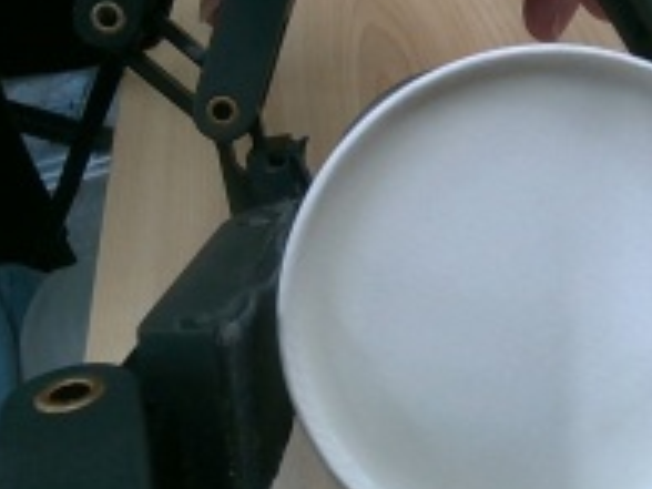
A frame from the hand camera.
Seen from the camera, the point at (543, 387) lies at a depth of 7.5cm.
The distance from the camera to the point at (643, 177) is 7.2cm.
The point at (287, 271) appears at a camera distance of 7.8cm.
